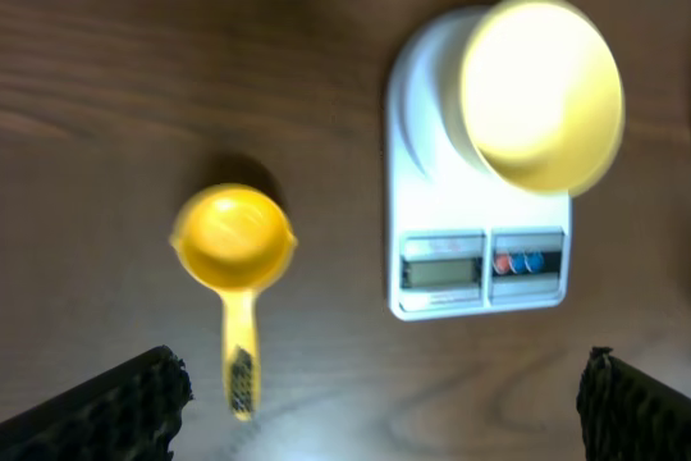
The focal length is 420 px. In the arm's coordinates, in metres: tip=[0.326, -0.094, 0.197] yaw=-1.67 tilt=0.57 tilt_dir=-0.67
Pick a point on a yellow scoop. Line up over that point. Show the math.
Yellow scoop: pixel (232, 238)
Spot straight below the gripper: (289, 282)
Offset right in the image: about -0.038 m
Offset up in the image: about 0.030 m
Image right, in the arm's axes = (cos(yaw), sin(yaw)) = (cos(-1.67), sin(-1.67)) = (-0.099, -0.995)
Image up, in the arm's axes = (-sin(yaw), cos(yaw)) = (0.995, -0.099)
Move = offset right * image right + offset up * image up = -0.038 * (-0.099, -0.995) + 0.030 * (0.995, -0.099) = (0.034, 0.035) m
Target = tip + move = (0.326, -0.094) + (0.034, 0.035) = (0.360, -0.059) m
Distance to move = sqrt(0.034^2 + 0.035^2) = 0.049 m
Lined up already (within 0.02 m)? 0.049 >= 0.02, so no
